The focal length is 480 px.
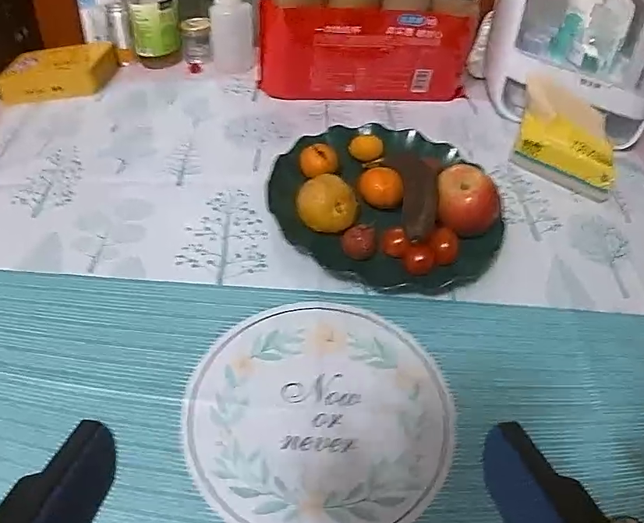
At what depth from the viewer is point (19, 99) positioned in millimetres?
620

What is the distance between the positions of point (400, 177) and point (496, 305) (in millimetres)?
153

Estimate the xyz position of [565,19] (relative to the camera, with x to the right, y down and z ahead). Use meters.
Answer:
(0.368, -0.368, 0.588)

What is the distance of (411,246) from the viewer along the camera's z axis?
1.387 feet

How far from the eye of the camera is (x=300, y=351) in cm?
37.5

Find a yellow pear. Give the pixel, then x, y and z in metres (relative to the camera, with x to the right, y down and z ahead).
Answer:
[328, 202], at (0.006, -0.053, 0.425)

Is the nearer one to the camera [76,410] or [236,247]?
[76,410]

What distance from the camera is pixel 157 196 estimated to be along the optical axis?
0.485 m

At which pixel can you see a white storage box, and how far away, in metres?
[593, 33], 0.553 metres

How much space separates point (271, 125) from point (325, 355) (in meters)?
0.327

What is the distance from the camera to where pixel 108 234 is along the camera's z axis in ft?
1.459

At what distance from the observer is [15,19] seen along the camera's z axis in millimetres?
1502

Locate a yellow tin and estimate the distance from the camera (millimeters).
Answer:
(59, 72), 600 millimeters

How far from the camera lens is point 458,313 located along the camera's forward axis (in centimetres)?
40.9

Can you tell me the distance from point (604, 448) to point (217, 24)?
0.691 metres

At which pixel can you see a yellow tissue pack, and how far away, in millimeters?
(566, 146), 520 millimeters

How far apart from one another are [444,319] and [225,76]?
48.7 cm

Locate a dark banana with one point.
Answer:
[419, 204]

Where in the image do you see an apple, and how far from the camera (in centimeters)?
(468, 200), 43.1 centimeters

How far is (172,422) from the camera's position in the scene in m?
0.326

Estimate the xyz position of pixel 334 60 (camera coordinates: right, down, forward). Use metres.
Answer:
(0.018, -0.258, 0.577)

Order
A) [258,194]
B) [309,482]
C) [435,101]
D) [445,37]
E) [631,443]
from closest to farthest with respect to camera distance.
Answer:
[309,482] < [631,443] < [258,194] < [445,37] < [435,101]

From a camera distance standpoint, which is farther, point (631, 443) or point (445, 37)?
point (445, 37)
